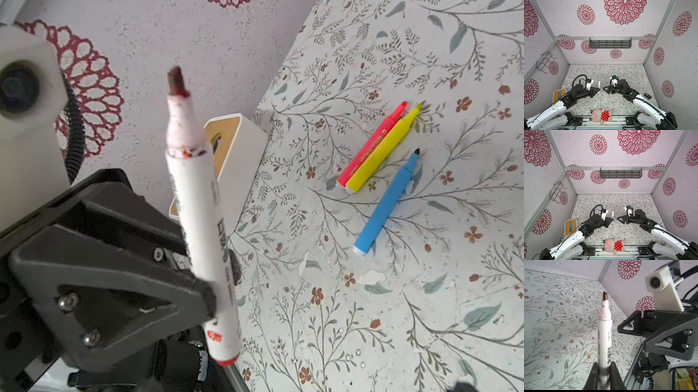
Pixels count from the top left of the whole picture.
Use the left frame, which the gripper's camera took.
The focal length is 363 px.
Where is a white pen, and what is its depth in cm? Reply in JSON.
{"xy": [203, 229], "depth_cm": 13.1}
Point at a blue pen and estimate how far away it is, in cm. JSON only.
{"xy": [385, 205], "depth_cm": 38.1}
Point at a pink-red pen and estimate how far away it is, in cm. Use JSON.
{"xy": [372, 143], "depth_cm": 42.5}
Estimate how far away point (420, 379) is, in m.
0.30
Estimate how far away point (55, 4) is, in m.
0.53
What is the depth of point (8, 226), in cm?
16.3
